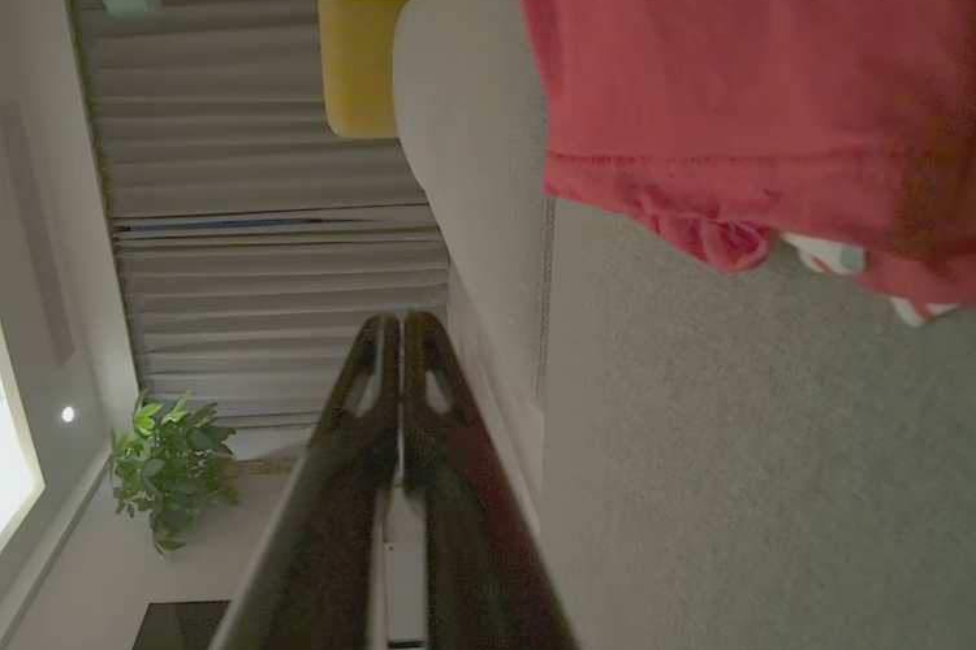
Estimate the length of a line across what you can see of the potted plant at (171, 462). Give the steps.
Physical span: about 69.0 cm
Edges: (117, 506), (219, 425)
Span in the image = sqrt((219 - 117)^2 + (506 - 425)^2) = 130 px
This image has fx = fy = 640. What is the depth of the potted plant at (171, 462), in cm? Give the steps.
Depth = focal length * physical span / span in the image = 640 * 69.0 / 130 = 339.7 cm
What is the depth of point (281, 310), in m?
4.041
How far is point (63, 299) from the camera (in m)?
3.728
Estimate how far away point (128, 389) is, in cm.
406.9
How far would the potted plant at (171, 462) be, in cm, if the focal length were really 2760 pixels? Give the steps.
Depth = focal length * physical span / span in the image = 2760 * 69.0 / 130 = 1464.9 cm
